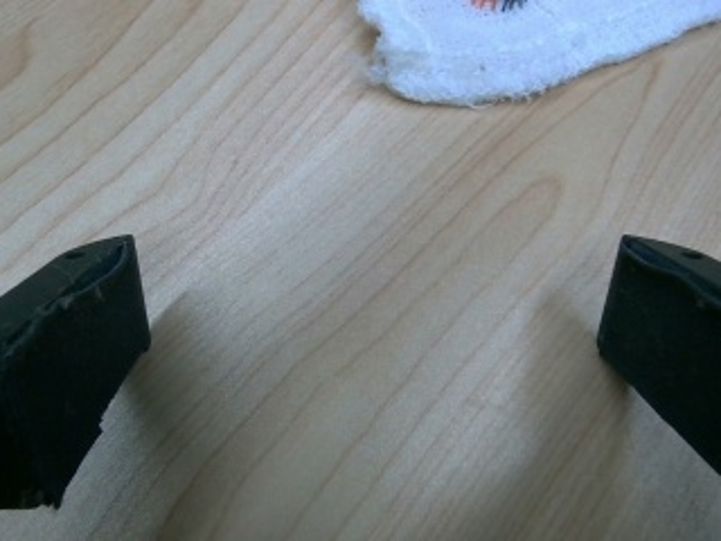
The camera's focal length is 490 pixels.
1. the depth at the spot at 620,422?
9.3 cm
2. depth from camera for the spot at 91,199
10.6 cm
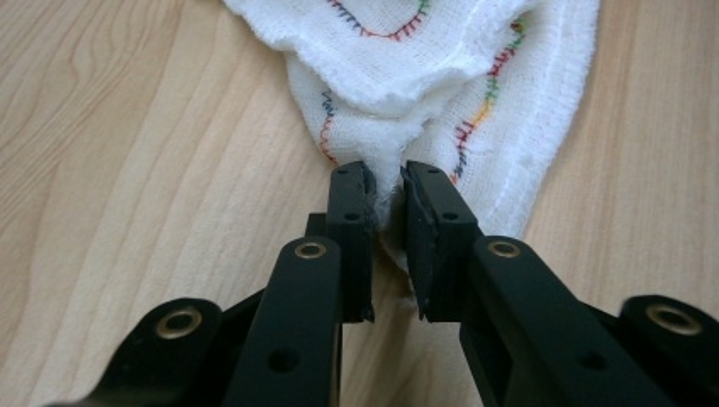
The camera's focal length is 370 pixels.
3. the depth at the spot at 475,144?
10.9 cm
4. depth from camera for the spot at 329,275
6.6 cm
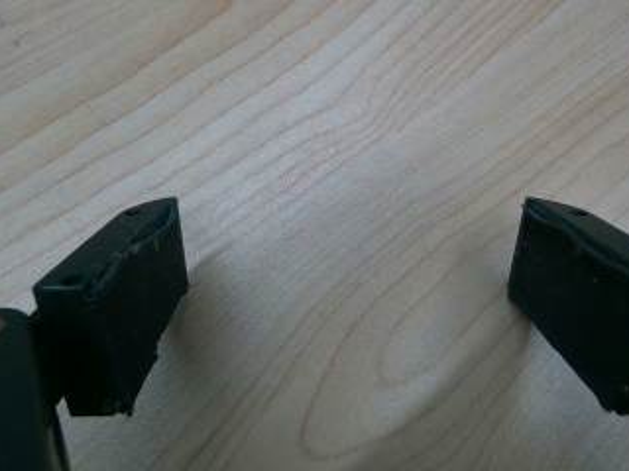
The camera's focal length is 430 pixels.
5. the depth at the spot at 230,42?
13.4 cm
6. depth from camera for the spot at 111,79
12.8 cm
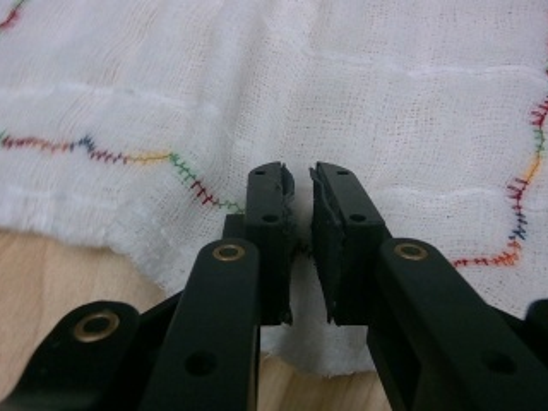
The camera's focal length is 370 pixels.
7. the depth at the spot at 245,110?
11.9 cm
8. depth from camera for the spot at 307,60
12.7 cm
